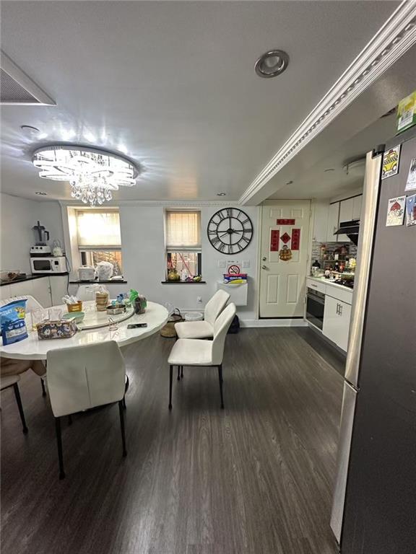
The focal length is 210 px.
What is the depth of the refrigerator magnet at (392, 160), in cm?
75.1
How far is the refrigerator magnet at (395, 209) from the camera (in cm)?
73.2
